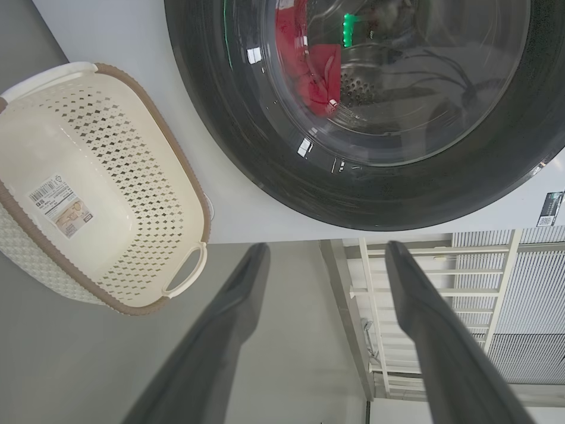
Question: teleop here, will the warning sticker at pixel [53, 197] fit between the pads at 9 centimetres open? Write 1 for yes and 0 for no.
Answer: 1

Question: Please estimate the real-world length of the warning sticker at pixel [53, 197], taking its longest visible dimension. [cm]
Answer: The longest measurement of the warning sticker at pixel [53, 197] is around 7.6 centimetres.

